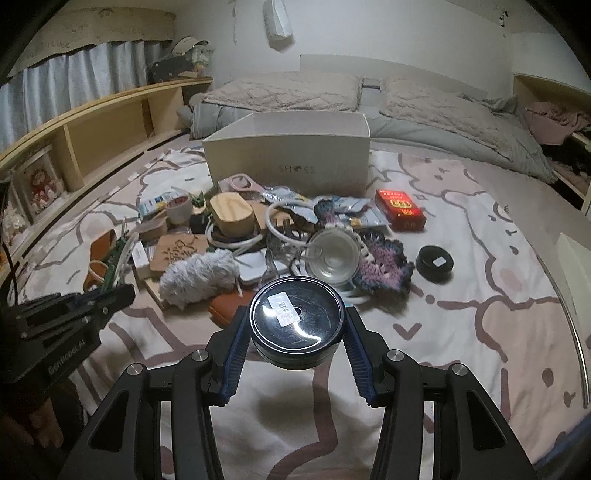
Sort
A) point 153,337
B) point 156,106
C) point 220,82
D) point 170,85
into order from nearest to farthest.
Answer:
point 153,337, point 170,85, point 156,106, point 220,82

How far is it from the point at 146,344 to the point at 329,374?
16.8 centimetres

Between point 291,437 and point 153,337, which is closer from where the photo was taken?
point 291,437

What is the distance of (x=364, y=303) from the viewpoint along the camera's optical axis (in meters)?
0.212

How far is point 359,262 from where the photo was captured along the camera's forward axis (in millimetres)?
210

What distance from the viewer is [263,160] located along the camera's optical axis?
0.373 meters

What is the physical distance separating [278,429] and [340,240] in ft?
0.564

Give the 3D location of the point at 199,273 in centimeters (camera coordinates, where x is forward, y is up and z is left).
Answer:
(19.1, -1.7, 8.7)

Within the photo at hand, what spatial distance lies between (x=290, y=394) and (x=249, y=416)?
0.034 metres

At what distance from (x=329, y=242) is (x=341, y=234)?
0.014 m

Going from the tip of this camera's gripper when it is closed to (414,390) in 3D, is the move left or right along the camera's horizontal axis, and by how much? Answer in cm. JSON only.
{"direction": "right", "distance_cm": 3.6}

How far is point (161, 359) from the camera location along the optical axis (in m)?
0.158

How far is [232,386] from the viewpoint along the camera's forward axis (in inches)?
2.85

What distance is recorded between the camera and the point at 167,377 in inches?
2.55

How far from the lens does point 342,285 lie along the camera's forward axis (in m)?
0.215

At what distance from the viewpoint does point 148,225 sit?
30.6cm

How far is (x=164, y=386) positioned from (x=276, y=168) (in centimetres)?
37.6

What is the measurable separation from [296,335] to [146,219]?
1.209 feet

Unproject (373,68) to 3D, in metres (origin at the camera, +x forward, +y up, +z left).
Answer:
(0.887, 1.017, -0.419)

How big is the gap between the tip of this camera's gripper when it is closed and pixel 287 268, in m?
0.103

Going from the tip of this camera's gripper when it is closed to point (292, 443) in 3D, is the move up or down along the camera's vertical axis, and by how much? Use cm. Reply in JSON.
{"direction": "down", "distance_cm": 8.7}

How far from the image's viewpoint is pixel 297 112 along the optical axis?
1.701 feet

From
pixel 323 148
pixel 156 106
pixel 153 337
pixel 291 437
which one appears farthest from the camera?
pixel 156 106

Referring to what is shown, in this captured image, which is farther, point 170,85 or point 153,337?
point 170,85

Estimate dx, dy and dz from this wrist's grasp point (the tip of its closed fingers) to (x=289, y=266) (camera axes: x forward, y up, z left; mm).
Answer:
(93, 25, 9)

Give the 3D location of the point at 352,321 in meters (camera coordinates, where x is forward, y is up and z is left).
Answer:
(0.099, -0.031, -0.025)

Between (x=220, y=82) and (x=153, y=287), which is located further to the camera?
(x=220, y=82)
